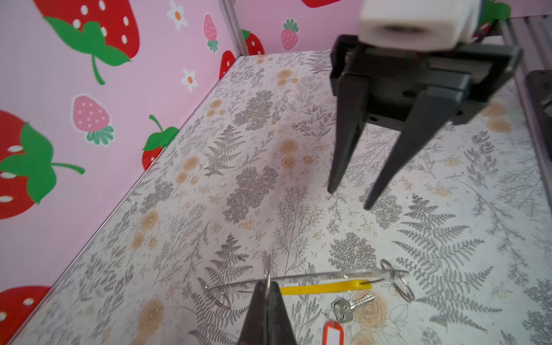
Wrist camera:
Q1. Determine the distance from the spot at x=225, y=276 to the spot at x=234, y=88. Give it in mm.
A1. It comes to 512 millimetres.

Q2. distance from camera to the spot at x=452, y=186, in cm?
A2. Estimated at 28.6 centimetres.

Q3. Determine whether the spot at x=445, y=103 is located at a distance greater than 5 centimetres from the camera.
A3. yes

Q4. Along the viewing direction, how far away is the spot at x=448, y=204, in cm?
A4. The camera is 27.5 centimetres from the spot at x=448, y=204.

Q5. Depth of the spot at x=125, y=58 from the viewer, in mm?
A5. Close to 443 millimetres.

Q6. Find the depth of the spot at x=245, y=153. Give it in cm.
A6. Roughly 43.6 centimetres from the viewpoint.

